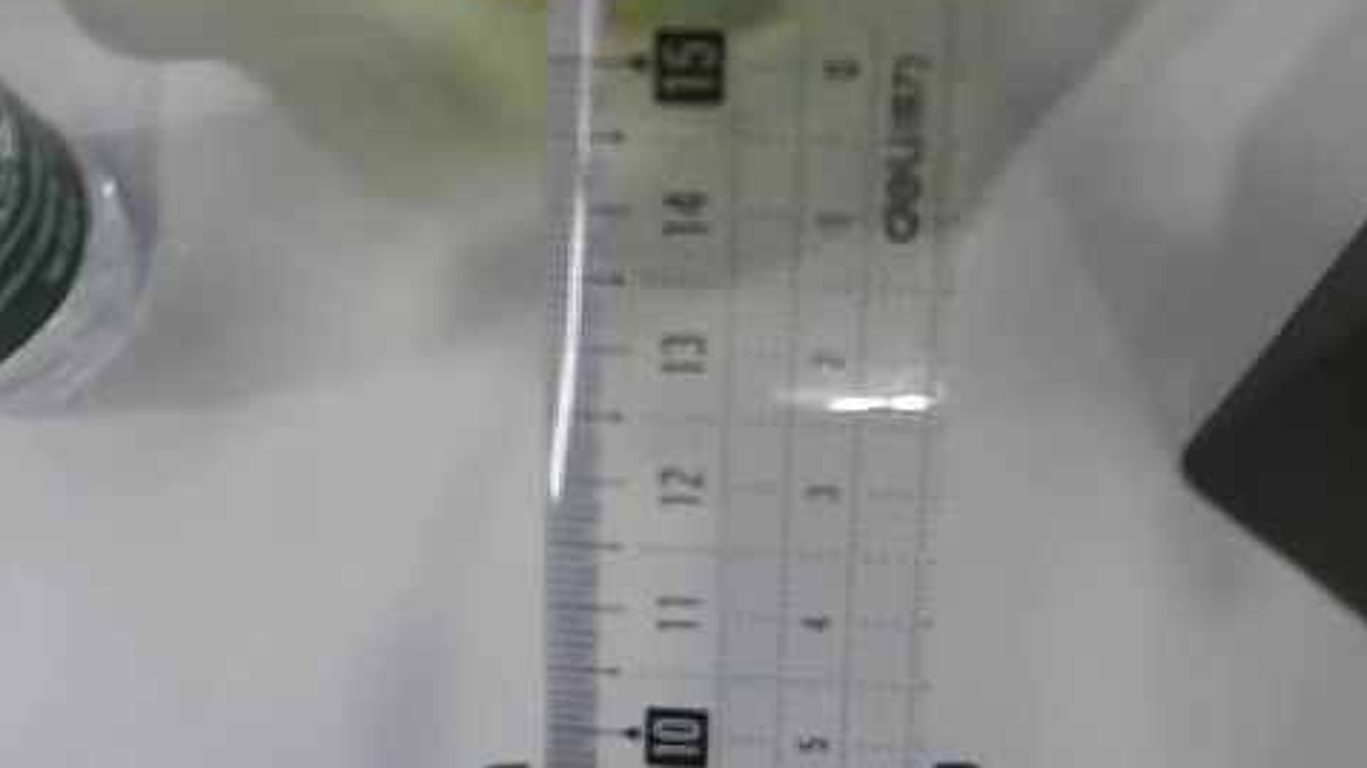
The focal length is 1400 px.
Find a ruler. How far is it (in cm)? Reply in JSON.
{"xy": [752, 147], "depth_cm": 10.8}
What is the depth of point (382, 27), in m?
0.29
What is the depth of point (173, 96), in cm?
30.6
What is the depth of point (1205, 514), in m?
0.28
